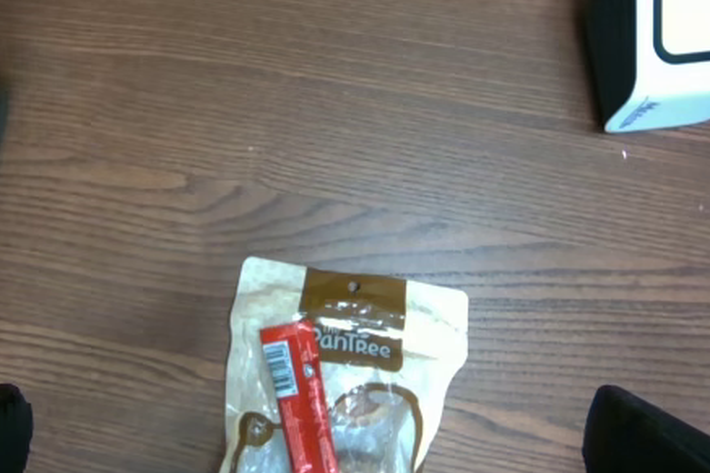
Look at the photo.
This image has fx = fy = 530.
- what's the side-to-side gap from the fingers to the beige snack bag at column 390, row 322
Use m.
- Right 0.059 meters.
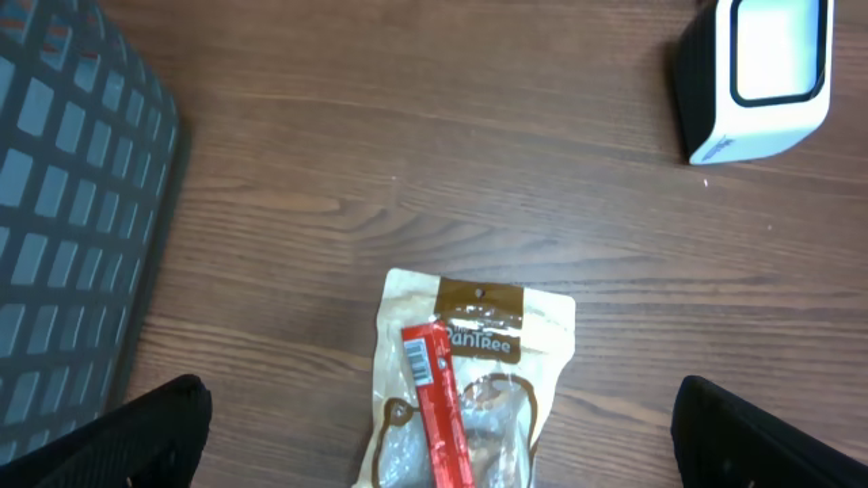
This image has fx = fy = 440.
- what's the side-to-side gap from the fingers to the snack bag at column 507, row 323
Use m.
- Right 0.056 meters.
